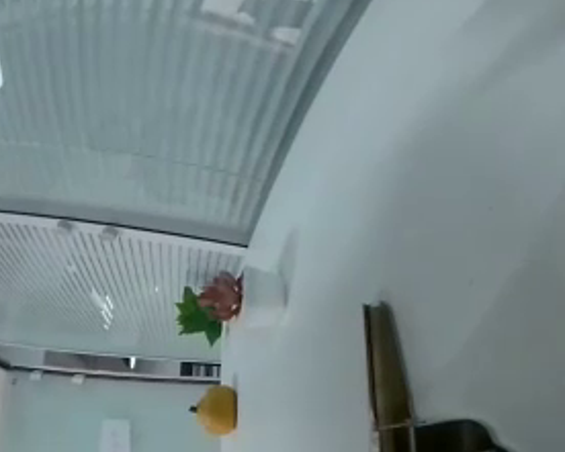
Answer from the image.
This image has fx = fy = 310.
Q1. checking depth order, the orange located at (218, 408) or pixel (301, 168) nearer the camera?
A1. pixel (301, 168)

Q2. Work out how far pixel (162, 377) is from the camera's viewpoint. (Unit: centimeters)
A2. 219.1 centimeters

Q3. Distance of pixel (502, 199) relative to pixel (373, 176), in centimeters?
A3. 10.7 centimeters

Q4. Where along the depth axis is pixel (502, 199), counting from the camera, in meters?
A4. 0.095 meters

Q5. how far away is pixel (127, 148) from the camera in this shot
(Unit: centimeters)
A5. 49.9 centimeters

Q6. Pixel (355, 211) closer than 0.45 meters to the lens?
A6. yes

